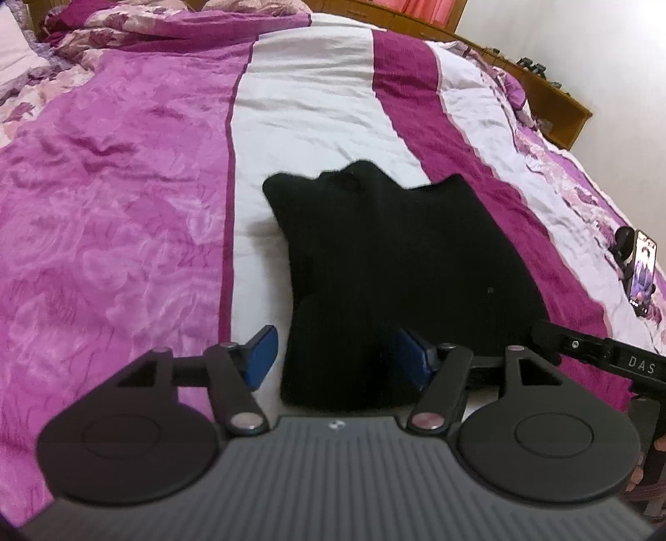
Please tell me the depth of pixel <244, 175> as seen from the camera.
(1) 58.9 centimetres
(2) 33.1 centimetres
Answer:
2
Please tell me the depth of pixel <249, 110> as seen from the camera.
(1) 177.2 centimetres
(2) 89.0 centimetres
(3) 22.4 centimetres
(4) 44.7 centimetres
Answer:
4
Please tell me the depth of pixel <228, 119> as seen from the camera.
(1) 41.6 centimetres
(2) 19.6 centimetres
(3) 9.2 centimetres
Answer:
1
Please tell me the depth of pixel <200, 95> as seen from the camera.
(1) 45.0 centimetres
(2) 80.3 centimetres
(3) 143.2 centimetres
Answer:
1
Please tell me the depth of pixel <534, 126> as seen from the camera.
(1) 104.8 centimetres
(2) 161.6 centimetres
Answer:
1
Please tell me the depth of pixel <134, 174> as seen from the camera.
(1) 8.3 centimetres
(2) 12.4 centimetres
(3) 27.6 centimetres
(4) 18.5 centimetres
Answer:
3
